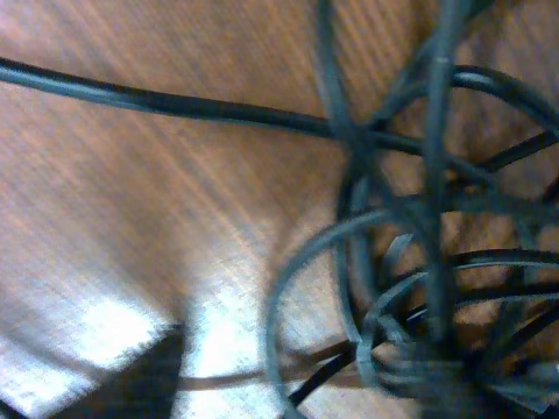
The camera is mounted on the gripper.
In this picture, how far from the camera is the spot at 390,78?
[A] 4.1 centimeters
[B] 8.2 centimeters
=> [B]
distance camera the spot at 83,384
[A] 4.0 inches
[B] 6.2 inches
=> [A]
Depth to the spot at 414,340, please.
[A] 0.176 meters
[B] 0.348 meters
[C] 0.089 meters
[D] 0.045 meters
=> [C]
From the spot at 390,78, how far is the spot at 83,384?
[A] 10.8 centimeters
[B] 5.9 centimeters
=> [A]
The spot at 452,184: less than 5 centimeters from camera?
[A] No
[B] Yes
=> [A]
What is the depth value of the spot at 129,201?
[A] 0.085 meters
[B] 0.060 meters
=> [A]
